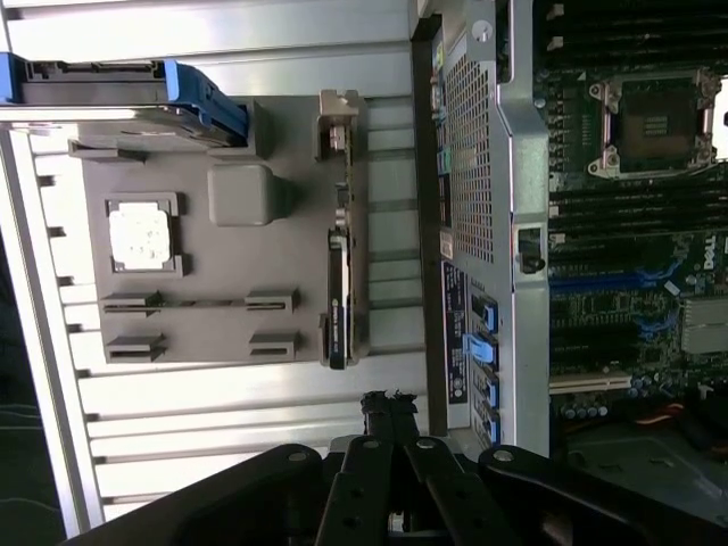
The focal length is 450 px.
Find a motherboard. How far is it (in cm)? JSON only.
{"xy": [630, 73], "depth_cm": 32.3}
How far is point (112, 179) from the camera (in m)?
0.340
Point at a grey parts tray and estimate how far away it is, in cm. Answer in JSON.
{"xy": [236, 262], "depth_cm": 35.5}
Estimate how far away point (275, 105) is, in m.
0.336
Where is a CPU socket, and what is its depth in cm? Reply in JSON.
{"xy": [658, 114], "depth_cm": 32.8}
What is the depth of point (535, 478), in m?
0.093
